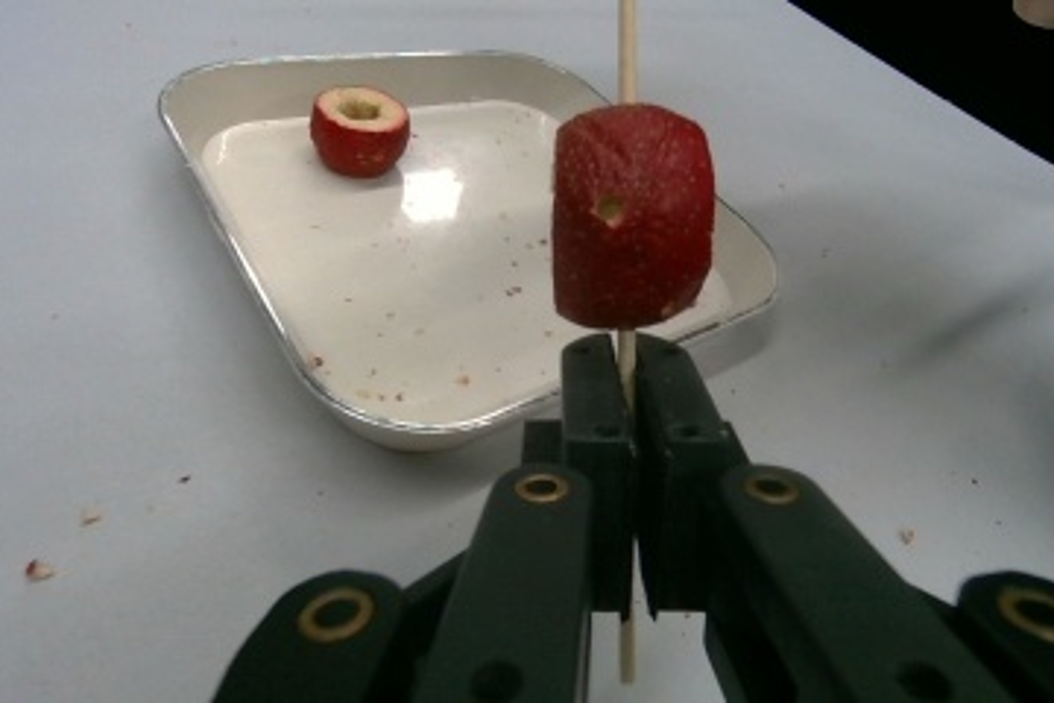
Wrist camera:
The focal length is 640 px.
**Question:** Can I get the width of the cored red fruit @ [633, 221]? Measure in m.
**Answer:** It's about 0.020 m across.

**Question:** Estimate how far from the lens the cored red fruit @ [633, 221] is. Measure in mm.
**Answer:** It's about 74 mm away.

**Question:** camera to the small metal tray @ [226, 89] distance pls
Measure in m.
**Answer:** I'd say 0.195 m.

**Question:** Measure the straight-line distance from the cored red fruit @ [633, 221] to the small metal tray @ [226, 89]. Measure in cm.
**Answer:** That's roughly 17.6 cm.

